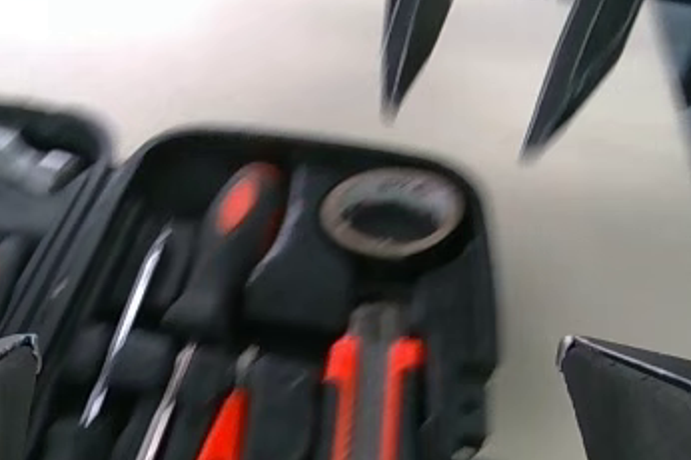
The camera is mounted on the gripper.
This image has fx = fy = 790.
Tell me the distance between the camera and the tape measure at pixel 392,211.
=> 29.8 cm
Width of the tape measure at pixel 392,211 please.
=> 5.3 cm
